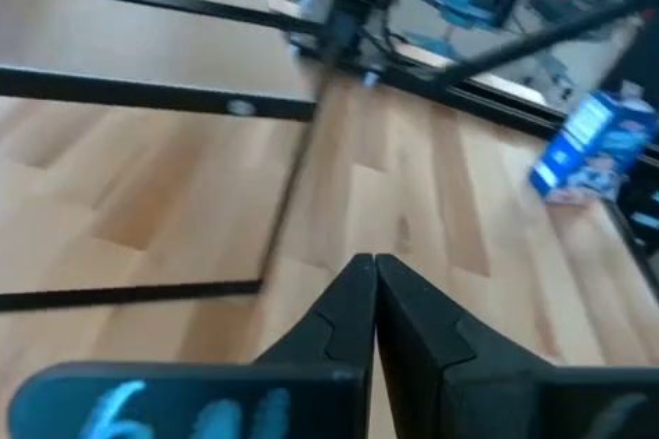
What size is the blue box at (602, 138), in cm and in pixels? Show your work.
Physical size ≈ 12.8 cm
Edges: (560, 203), (629, 99)
Size in pixels = √((629 − 560)² + (203 − 99)²) = 125 px
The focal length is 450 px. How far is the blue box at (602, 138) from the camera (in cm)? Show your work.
Distance = focal length × physical size ÷ size in pixels = 450 × 12.8 ÷ 125 = 46.1 cm
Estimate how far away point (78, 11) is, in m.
0.20
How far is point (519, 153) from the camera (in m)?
0.58
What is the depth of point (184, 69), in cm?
19.3
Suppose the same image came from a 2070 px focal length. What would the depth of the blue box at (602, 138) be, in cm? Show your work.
Distance = focal length × physical size ÷ size in pixels = 2070 × 12.8 ÷ 125 = 212.0 cm
